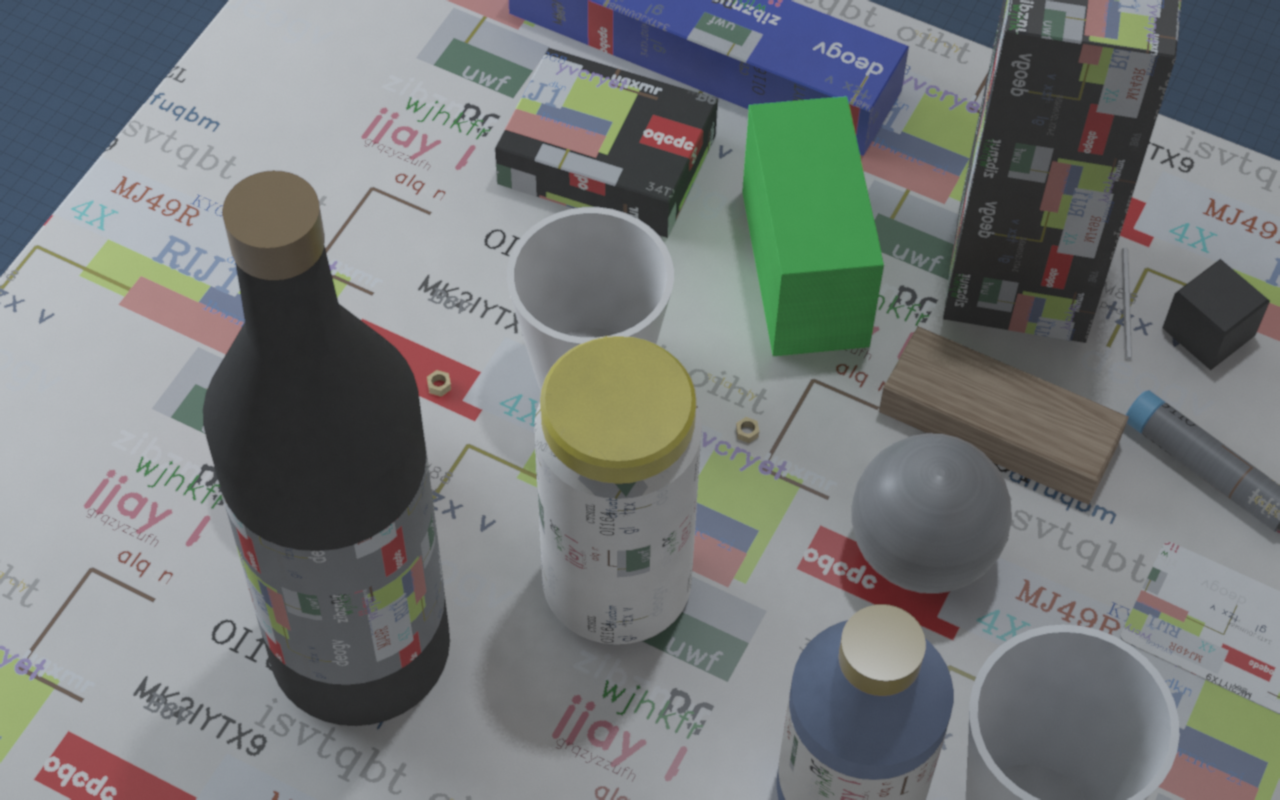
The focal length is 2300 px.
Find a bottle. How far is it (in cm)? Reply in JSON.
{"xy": [324, 473], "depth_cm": 78.3}
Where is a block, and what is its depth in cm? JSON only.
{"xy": [1003, 414], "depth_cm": 100.4}
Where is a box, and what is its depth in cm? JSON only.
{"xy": [1057, 160], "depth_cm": 94.7}
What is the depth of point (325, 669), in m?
0.901
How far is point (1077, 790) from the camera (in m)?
0.930
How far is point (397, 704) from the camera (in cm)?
93.9
